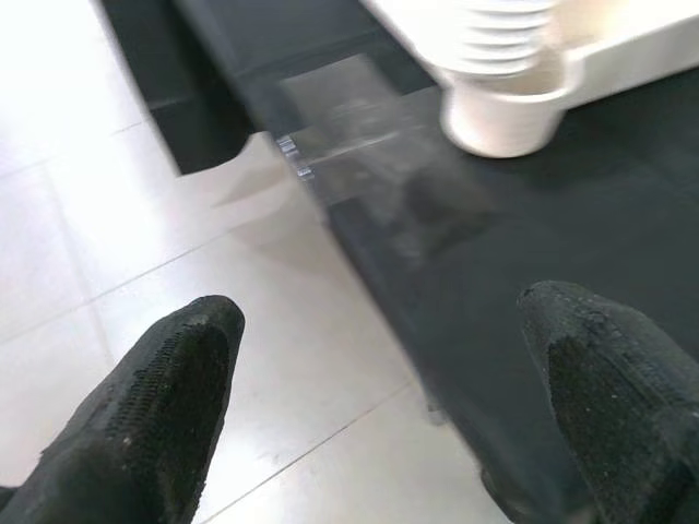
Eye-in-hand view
What is the depth value of the surface at (x=87, y=289) (millimeters)? -> 968
For this image, determine the depth of the surface at (x=358, y=268). Report lengths in millimeters. -> 255
Find the depth of the surface at (x=597, y=484). Report lengths in millimeters. -> 72
Compute the norm of the vector from the surface at (x=646, y=503) to the surface at (x=239, y=483). Report lengths in millimeters. -> 839
Estimate depth: the surface at (x=522, y=141). Report lengths in millimeters. -> 274
Depth estimate for the surface at (x=239, y=483), please. Report lengths in millimeters. -> 776
Distance, the surface at (x=450, y=381) to the surface at (x=597, y=484) (millimeters)? -> 138
